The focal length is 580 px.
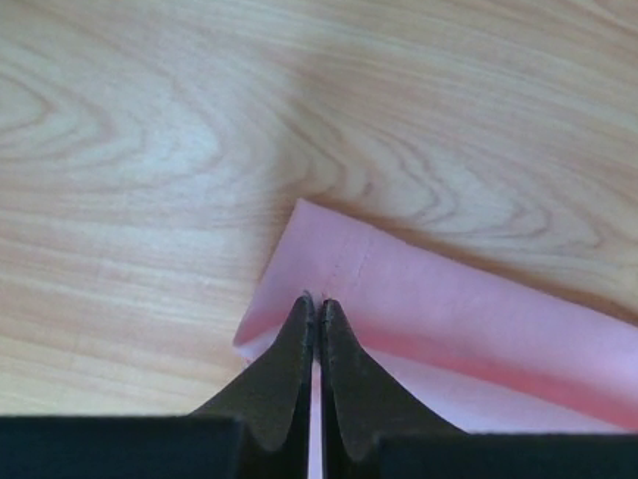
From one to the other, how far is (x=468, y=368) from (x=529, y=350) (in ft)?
0.068

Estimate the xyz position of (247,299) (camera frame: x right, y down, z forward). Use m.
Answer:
(-0.022, 0.019, 0.180)

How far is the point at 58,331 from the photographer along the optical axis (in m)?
0.182

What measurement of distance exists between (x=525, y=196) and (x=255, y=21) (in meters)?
0.092

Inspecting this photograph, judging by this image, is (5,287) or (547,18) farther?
(5,287)

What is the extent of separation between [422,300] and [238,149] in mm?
73

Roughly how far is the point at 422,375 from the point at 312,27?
0.112 metres

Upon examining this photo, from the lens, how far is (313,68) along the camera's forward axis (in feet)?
0.516

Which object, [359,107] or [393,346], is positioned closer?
[359,107]

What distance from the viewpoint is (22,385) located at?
189 millimetres

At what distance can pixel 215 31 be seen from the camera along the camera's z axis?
0.504ft

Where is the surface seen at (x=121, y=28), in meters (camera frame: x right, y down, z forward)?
(-0.053, -0.056, 0.153)

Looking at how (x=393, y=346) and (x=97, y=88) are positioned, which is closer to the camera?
(x=97, y=88)

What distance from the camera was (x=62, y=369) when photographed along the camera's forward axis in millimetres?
187

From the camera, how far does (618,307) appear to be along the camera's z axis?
18.3 cm

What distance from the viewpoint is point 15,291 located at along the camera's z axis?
178 mm

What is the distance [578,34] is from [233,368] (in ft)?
0.470

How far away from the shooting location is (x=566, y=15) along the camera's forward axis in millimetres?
154

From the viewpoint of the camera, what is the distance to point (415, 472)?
0.103 feet

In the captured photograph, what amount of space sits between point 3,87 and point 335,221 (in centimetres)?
10.0

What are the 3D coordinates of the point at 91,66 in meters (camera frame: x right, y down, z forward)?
(-0.062, -0.047, 0.156)
